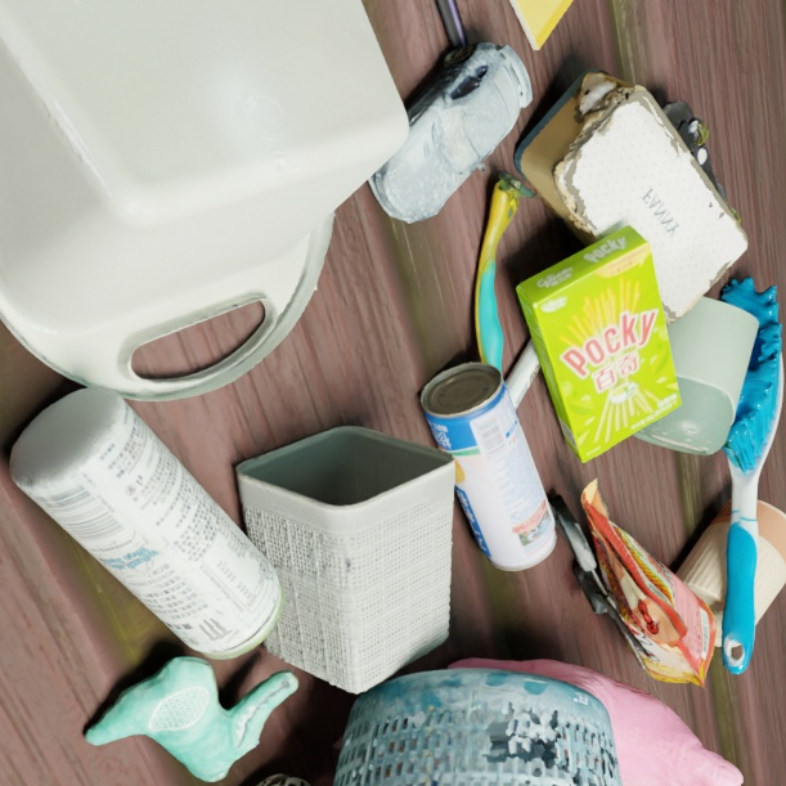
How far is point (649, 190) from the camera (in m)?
0.757
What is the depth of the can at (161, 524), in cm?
55.6
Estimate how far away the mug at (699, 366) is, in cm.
90.7
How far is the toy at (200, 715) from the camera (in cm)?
61.4
